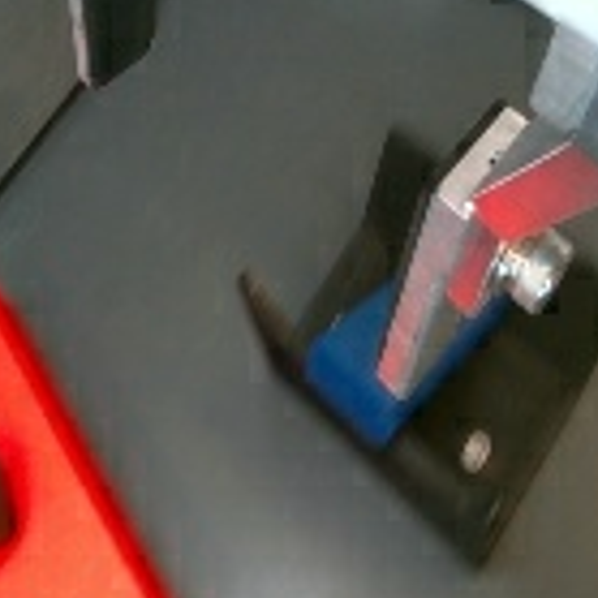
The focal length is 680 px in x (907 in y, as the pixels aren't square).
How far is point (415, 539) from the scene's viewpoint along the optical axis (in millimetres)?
310

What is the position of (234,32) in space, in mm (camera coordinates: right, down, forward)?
(-42, -130, 438)

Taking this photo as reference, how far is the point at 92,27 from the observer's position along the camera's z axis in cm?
13.9

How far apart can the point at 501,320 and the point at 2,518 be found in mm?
236

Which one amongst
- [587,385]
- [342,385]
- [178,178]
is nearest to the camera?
[342,385]

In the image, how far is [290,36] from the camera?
42.8cm

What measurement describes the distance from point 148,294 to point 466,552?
196 millimetres

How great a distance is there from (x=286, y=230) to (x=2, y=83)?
20.1cm

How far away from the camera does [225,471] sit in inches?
13.19

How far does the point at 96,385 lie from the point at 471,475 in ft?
0.64

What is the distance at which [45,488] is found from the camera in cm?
29.2

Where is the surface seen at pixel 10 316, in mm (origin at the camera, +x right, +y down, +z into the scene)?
(-166, 7, 369)

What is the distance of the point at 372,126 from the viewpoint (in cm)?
39.4

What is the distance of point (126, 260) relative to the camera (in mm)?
389

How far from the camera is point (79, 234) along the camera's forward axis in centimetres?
40.2

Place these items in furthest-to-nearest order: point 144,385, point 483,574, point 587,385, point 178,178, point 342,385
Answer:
point 178,178 → point 144,385 → point 587,385 → point 483,574 → point 342,385

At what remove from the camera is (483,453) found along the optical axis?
30.6cm

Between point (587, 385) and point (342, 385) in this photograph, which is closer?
point (342, 385)

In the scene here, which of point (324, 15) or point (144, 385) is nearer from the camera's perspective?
point (144, 385)

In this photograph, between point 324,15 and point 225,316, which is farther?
point 324,15

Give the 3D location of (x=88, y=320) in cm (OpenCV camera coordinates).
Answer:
(-12.2, 0.9, 38.0)

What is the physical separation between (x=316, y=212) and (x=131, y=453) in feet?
0.46

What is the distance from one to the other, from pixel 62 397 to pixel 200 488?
9.3 cm
